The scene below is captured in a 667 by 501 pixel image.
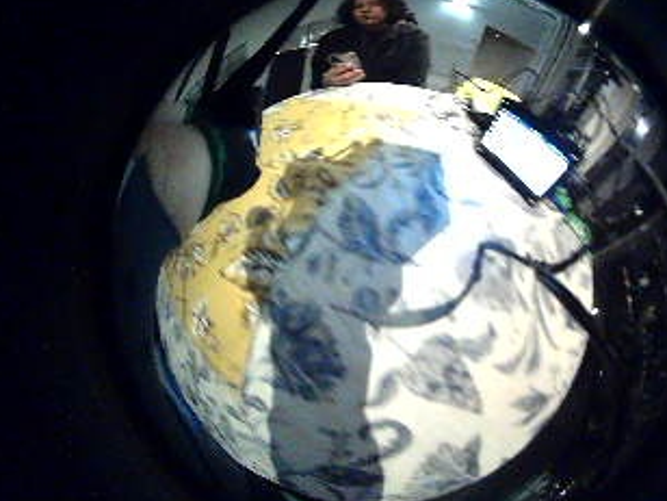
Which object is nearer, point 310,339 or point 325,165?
point 310,339

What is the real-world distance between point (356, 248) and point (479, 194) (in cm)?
16.0

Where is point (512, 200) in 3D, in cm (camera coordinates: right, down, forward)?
(21.8, -6.8, 13.6)

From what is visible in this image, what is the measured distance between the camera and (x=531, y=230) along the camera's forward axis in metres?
0.114

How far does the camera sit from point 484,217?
0.137 meters

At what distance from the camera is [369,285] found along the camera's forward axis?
13.6 cm

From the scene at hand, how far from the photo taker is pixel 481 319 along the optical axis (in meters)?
0.101

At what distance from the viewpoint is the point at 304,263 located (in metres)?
0.151

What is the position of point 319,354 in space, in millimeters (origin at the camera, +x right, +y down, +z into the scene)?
(-15, 75, 118)

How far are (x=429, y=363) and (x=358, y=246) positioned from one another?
0.368 ft

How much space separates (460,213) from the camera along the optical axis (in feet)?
0.476

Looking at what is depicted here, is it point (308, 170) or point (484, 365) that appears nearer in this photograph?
point (484, 365)

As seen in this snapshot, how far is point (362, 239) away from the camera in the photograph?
0.502 feet

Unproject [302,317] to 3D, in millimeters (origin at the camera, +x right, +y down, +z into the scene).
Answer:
(-26, 50, 131)

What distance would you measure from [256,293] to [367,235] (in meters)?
0.109

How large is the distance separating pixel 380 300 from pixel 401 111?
1.160ft

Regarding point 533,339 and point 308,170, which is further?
point 308,170

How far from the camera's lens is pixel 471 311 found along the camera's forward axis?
0.107 metres

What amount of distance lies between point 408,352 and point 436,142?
10.90 inches

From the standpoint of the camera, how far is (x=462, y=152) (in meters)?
0.185
